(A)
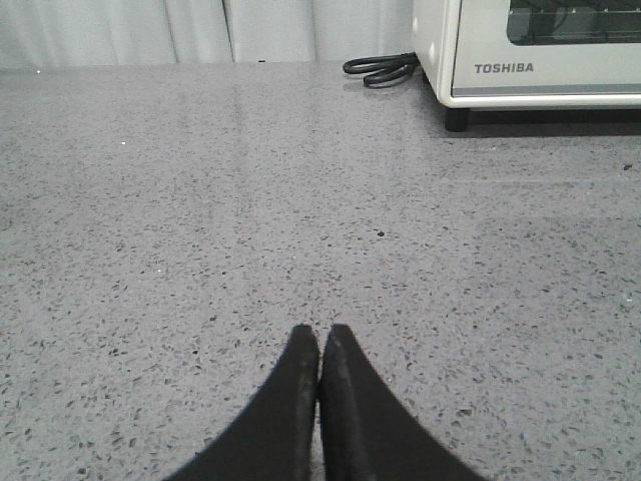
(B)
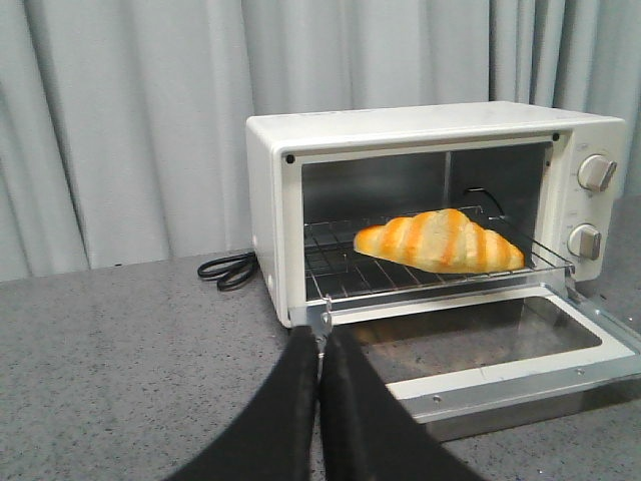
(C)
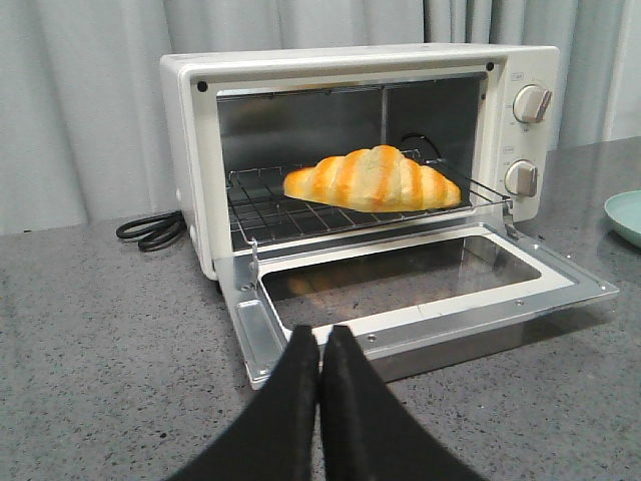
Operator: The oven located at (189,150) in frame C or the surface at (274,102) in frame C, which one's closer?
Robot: the oven located at (189,150) in frame C
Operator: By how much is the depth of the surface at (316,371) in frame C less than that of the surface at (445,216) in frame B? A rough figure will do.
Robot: 363 mm
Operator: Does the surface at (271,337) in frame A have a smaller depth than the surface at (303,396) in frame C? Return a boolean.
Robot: false
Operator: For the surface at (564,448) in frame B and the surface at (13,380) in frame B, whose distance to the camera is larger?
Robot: the surface at (13,380) in frame B
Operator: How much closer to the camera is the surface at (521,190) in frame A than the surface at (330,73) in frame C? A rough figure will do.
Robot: 101 mm
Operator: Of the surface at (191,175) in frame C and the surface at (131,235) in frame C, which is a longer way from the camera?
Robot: the surface at (131,235) in frame C
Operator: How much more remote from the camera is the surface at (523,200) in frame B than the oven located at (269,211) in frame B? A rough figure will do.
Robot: approx. 98 mm
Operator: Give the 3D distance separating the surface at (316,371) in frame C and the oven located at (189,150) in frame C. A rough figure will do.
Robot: approx. 312 mm
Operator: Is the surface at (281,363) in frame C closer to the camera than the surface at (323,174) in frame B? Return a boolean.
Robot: true
